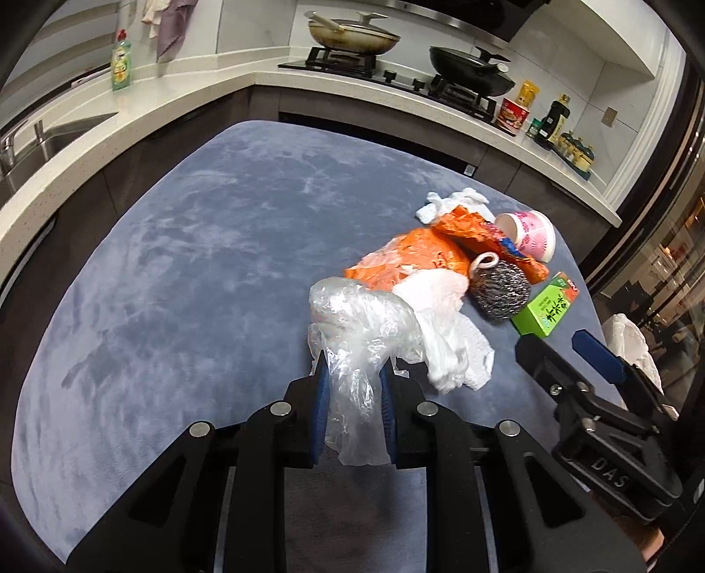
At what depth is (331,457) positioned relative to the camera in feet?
0.474

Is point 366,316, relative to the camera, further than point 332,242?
No

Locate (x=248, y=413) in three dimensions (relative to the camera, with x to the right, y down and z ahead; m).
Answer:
(-0.066, 0.080, 0.149)

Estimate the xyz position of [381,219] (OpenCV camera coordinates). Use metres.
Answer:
(0.032, -0.076, 0.299)

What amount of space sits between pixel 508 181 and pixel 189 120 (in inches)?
33.23

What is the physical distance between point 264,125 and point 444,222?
376 millimetres

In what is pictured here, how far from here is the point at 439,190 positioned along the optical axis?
1.259ft

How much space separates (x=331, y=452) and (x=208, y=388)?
89mm

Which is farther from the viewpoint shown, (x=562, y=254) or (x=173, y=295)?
(x=562, y=254)

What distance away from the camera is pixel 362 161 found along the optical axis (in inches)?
14.95

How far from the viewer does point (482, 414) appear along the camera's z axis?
18.3cm

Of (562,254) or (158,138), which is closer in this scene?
(158,138)

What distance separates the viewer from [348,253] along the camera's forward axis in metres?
0.253

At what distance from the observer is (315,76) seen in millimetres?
540

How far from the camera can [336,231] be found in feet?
0.881

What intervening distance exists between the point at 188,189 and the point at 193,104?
0.292 m

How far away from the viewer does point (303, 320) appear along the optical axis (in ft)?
0.656

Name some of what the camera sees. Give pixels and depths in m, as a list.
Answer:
- green box (547,305): 0.239 m
- table (198,265): 0.206 m
